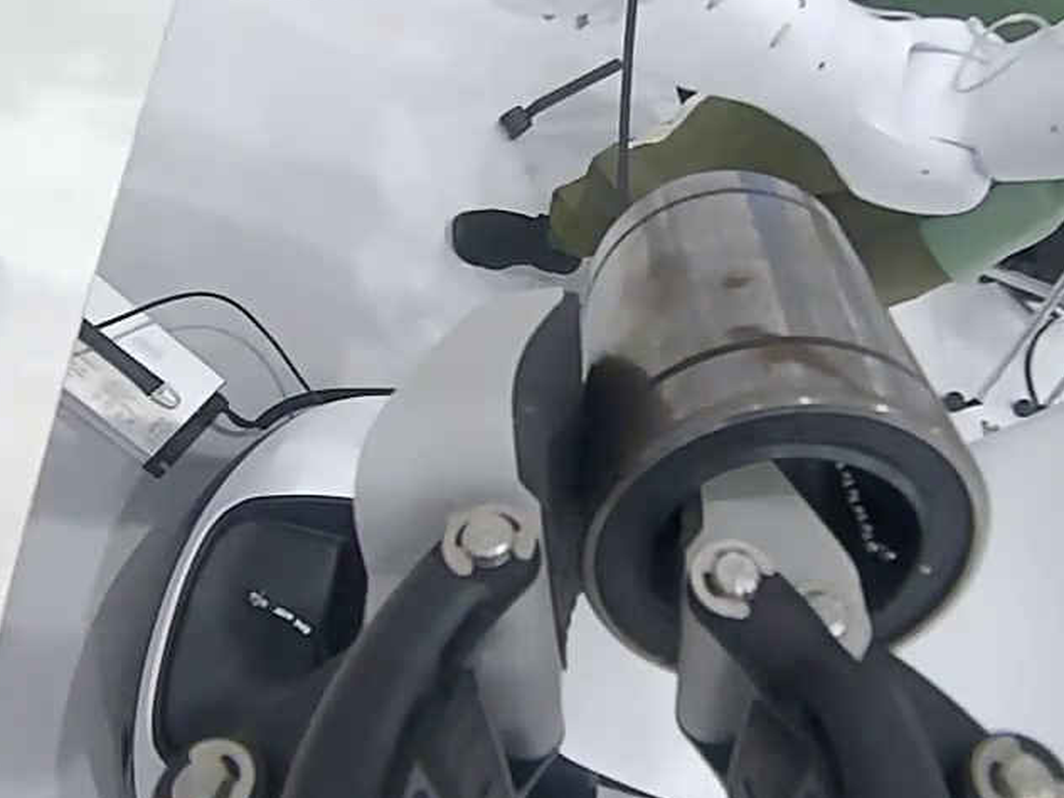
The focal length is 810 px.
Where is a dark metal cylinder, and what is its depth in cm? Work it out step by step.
Location: (741, 335)
Edges: (587, 419), (946, 414)
Size in pixels = sqrt((946 - 587)^2 + (419 - 414)^2) = 359 px
True size: about 5.0 cm
Distance from the camera = focal length * true size / size in pixels = 810 * 5.0 / 359 = 11.3 cm
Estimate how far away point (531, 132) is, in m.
1.612
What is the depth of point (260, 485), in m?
0.842
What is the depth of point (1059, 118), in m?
0.453
